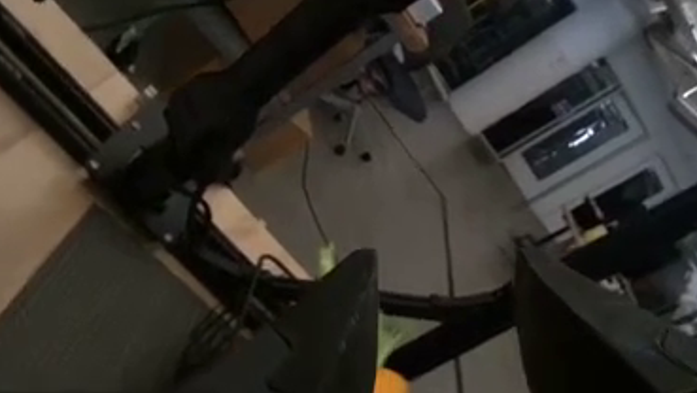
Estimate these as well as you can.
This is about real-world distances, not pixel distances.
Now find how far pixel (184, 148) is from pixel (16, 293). 19.8 cm
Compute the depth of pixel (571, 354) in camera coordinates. 7.9 cm
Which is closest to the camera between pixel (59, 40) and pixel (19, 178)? pixel (19, 178)
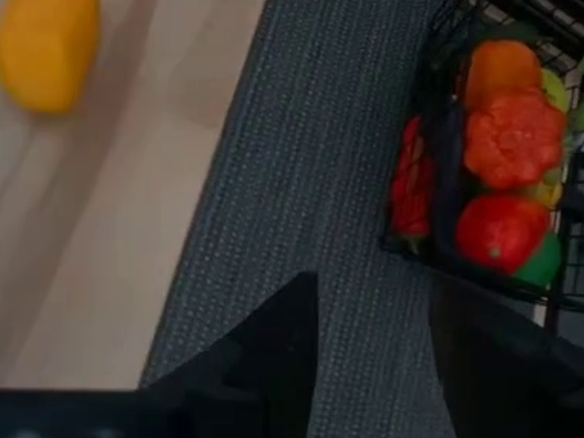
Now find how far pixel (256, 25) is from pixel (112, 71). 12.5 cm
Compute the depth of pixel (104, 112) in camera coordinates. 37.1 cm
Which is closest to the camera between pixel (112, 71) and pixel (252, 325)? pixel (252, 325)
